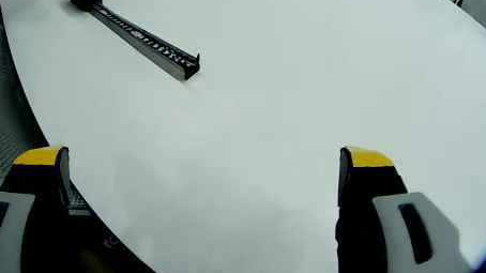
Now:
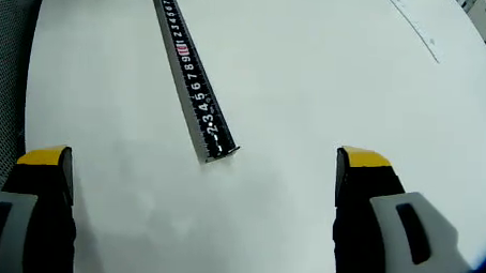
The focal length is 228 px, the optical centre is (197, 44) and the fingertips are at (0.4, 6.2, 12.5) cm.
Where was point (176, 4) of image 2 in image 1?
[119, 18]
